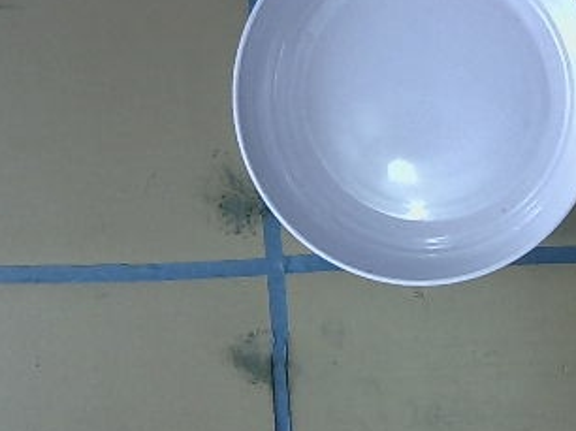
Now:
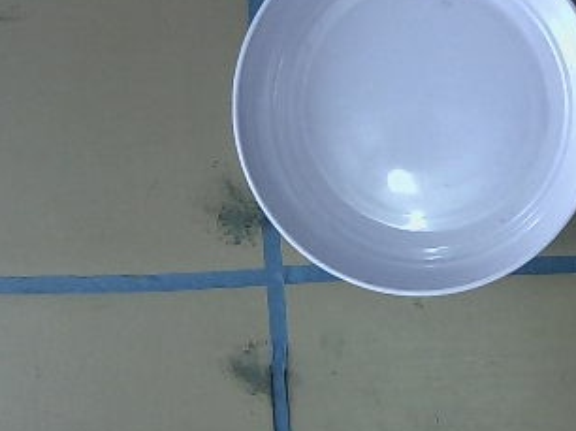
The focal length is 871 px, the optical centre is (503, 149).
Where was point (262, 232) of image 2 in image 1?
[262, 221]
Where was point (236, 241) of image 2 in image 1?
[236, 231]
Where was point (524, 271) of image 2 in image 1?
[524, 261]
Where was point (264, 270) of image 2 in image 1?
[265, 259]
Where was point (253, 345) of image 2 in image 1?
[253, 334]
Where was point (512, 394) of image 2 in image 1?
[513, 383]
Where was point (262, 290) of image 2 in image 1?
[263, 280]
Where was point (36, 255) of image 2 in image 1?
[36, 243]
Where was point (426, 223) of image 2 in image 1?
[427, 212]
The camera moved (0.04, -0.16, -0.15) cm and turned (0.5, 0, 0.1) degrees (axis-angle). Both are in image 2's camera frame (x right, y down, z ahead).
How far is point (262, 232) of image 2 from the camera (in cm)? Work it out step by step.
Match in image 1: (262, 221)
Lens distortion: small
Without the rotation = (262, 221) rotated by (-0.5, 0, -0.1) degrees = (262, 229)
Parallax in y = 229 - 232 = -3 px, too small to triangulate
Depth by eye: about 49.5 cm
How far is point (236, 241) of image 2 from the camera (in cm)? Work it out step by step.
Match in image 1: (236, 231)
Lens distortion: small
Without the rotation = (236, 231) rotated by (-0.5, 0, -0.1) degrees = (236, 239)
Parallax in y = 239 - 241 = -2 px, too small to triangulate
Depth by eye: about 49.7 cm
